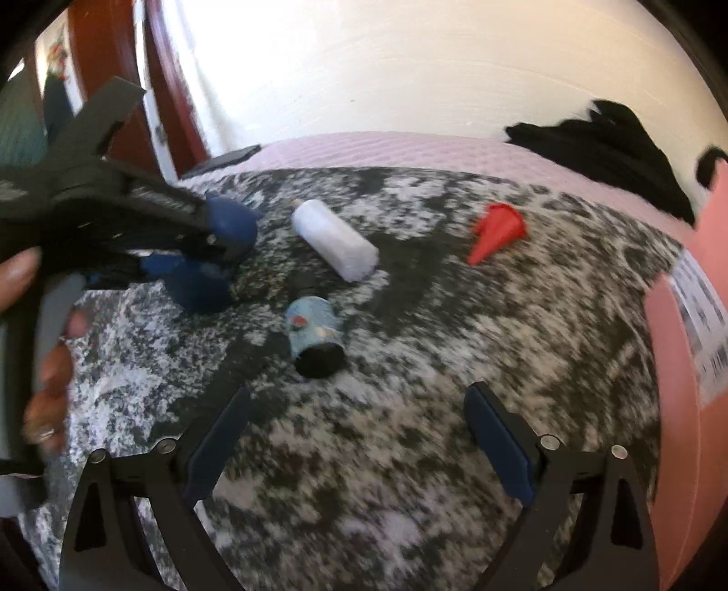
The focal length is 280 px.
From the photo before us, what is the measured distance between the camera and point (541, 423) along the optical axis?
10.3 centimetres

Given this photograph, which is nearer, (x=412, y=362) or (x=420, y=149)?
(x=412, y=362)

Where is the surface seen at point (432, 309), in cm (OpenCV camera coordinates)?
(4.2, 0.0, 15.4)

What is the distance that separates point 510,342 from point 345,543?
12.6cm

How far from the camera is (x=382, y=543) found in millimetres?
83

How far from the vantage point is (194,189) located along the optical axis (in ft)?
1.174

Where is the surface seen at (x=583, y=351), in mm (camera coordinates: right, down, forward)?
(127, 24, 119)

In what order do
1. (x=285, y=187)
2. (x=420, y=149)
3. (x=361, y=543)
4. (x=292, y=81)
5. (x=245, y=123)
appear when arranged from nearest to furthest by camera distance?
(x=361, y=543)
(x=285, y=187)
(x=420, y=149)
(x=292, y=81)
(x=245, y=123)

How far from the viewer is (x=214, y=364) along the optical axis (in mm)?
150

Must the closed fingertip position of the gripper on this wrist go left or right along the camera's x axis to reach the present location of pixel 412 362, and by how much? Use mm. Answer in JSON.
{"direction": "right", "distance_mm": 26}

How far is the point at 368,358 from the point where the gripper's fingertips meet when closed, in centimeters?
1.7

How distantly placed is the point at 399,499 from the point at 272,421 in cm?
7.0

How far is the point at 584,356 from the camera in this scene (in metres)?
0.117

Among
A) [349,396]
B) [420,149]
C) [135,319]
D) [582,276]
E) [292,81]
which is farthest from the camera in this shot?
[292,81]

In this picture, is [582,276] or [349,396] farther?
[582,276]

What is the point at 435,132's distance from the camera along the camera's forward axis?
17.19 inches

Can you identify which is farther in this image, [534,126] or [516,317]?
[534,126]

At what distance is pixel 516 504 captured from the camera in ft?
0.271

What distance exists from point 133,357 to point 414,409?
0.201 metres

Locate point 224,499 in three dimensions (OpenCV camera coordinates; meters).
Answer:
(-0.062, 0.090, 0.099)

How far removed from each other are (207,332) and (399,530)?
0.521 ft

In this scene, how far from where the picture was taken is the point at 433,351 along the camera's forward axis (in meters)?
0.137

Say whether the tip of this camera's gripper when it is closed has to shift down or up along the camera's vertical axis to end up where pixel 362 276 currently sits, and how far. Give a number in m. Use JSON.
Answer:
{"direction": "up", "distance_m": 0.057}

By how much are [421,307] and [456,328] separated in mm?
24

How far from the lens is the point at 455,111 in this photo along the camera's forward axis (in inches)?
15.31

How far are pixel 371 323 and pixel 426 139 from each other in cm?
33.8

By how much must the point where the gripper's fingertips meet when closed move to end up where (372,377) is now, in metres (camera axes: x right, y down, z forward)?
(0.006, -0.003, 0.004)
